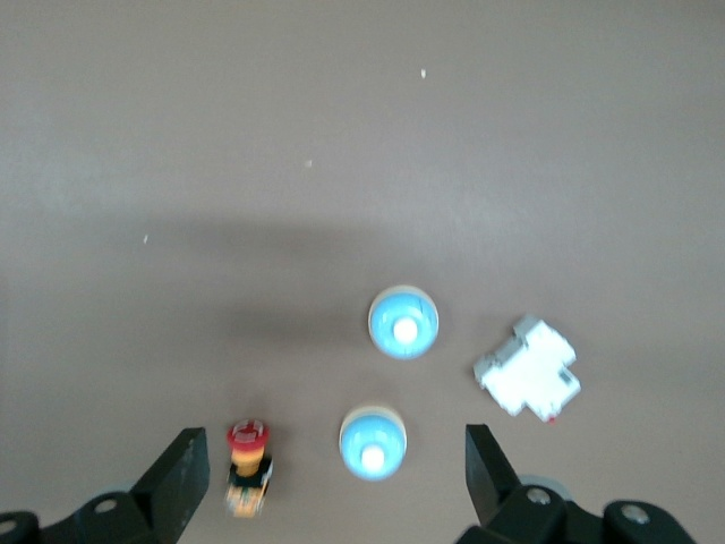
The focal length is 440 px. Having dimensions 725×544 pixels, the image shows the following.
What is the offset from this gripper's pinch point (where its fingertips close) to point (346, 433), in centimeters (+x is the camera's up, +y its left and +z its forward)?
(-8.6, 0.7, 23.5)

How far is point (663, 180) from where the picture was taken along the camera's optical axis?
391 mm

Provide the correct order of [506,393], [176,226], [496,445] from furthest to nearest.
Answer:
[176,226] > [506,393] > [496,445]

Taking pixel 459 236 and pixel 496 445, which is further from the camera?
pixel 459 236

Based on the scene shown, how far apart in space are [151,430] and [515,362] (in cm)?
35.1

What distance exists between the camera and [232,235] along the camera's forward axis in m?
0.405

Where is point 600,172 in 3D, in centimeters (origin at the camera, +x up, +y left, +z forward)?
(9.1, -21.2, 39.1)

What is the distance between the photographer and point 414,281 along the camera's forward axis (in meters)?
0.407

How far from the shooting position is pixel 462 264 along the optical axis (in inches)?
15.90

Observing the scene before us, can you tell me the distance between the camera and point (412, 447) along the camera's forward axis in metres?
0.424

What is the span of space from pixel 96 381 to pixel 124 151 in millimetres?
222

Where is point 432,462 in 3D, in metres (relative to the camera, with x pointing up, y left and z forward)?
(-0.184, -0.065, 0.425)

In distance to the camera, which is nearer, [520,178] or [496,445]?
[496,445]

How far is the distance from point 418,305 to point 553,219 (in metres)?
0.148

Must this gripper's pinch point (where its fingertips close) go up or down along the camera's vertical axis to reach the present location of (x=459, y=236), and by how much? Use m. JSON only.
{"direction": "up", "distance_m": 0.094}

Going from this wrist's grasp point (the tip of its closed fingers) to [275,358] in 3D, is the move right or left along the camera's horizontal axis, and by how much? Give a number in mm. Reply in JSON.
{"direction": "left", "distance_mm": 74}

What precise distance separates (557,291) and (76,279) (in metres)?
0.452

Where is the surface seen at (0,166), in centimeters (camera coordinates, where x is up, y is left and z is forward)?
(10.0, 33.7, 40.2)

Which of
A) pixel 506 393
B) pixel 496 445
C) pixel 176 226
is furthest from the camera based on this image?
pixel 176 226

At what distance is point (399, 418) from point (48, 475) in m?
0.354

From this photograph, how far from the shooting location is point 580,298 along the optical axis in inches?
15.90

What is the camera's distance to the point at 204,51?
1.275 feet

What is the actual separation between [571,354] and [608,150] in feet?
0.606

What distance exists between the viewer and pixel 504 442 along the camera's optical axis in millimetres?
421

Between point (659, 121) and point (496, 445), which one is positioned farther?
point (659, 121)

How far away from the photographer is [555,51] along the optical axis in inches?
15.02

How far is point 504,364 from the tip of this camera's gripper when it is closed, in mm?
253
